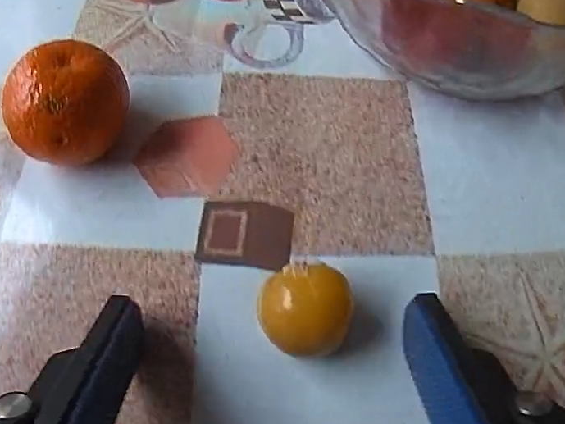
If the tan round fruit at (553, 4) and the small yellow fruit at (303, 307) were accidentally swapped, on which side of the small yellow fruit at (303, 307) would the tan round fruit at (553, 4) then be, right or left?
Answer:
left
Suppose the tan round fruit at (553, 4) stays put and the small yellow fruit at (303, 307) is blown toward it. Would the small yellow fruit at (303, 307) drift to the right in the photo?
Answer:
yes
